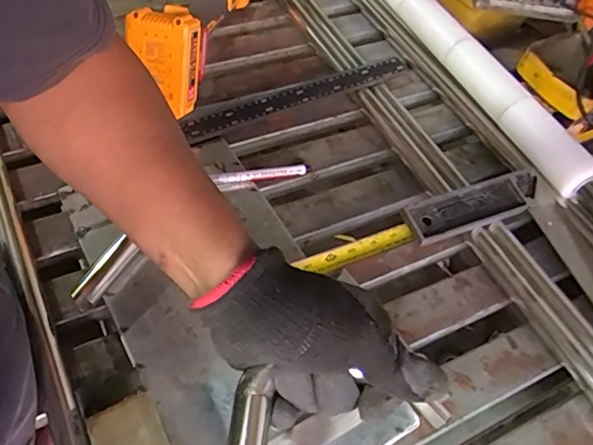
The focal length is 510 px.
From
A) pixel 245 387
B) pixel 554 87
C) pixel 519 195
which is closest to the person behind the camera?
pixel 245 387

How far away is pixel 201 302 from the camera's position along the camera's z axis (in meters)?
0.322

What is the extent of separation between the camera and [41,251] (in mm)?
492

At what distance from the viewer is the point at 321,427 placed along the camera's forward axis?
0.440 meters

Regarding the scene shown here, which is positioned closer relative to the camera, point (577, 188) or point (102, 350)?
point (102, 350)

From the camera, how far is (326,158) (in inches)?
24.94

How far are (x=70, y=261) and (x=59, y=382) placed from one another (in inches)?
5.49

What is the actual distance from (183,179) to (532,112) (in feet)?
1.508

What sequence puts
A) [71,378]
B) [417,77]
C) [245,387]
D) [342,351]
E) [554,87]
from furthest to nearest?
[417,77] > [554,87] > [71,378] > [245,387] > [342,351]

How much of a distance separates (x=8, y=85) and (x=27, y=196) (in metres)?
0.272

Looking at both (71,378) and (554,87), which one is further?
(554,87)

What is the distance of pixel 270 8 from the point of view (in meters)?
0.811

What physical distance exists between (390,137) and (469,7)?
0.754ft

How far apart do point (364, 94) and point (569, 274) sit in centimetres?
32.1

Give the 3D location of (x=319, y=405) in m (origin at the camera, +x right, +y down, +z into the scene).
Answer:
(0.015, 0.119, 0.335)

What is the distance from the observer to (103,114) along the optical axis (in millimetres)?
328

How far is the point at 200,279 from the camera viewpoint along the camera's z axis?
0.323 metres

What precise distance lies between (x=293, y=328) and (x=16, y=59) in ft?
0.722

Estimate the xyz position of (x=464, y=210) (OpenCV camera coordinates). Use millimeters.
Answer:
(178, -12, 563)

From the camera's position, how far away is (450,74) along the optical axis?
0.707 metres

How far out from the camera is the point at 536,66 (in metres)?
0.642

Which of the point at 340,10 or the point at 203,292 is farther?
the point at 340,10

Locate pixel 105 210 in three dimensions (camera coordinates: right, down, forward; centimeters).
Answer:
(-13.3, -0.9, 34.7)
